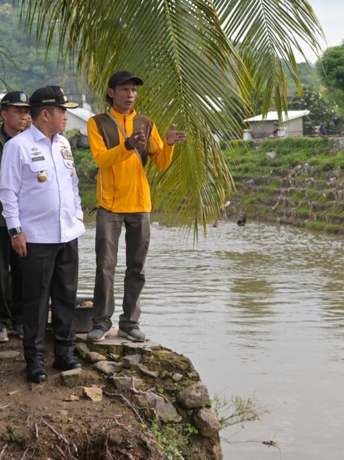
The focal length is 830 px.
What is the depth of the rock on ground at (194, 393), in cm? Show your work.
Opposite edges: (176, 396), (209, 396)
Real span ≈ 20.7 cm
Span in the image = 209 - 176 = 33 px
Distance = focal length × real span / span in the image = 830 × 20.7 / 33 = 520.6 cm
